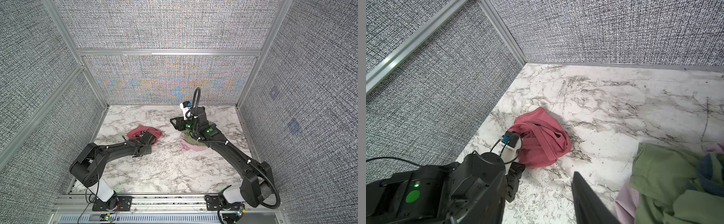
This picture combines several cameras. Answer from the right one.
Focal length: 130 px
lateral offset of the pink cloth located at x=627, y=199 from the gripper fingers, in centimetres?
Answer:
16.3 cm to the right
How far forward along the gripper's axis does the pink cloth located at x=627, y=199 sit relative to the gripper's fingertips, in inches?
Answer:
2.8 in
